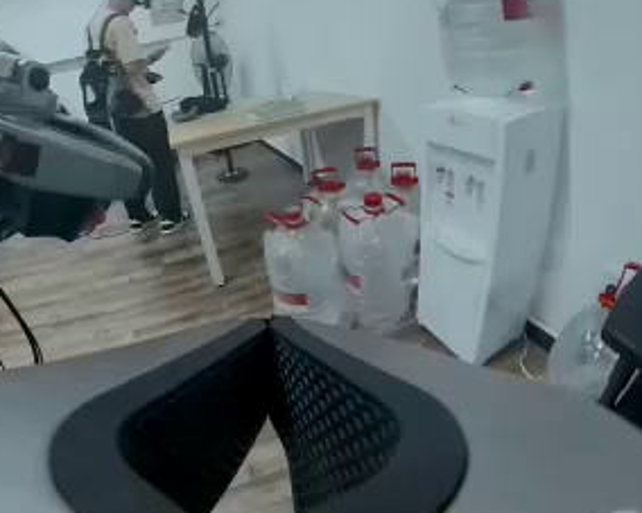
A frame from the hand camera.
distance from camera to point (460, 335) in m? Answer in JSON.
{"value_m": 1.19}
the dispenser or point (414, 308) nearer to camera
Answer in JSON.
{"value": "dispenser"}
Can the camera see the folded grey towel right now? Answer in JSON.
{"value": false}
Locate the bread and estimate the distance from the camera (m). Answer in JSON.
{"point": null, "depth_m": null}
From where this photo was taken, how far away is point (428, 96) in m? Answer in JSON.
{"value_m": 1.27}
